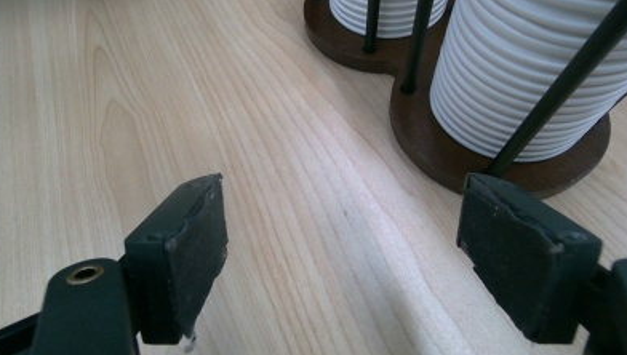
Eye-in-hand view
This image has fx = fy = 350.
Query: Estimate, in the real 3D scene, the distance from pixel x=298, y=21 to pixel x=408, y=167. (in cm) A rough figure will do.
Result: 14
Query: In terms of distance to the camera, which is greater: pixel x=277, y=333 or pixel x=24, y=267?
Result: pixel x=24, y=267
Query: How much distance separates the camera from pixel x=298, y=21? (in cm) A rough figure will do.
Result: 25
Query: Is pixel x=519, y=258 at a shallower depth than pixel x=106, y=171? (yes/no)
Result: Yes
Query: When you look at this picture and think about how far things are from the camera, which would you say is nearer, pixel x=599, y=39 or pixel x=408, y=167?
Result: pixel x=599, y=39
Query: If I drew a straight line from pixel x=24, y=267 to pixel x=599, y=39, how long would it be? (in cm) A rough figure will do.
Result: 25
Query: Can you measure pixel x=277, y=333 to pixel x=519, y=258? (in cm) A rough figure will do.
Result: 11
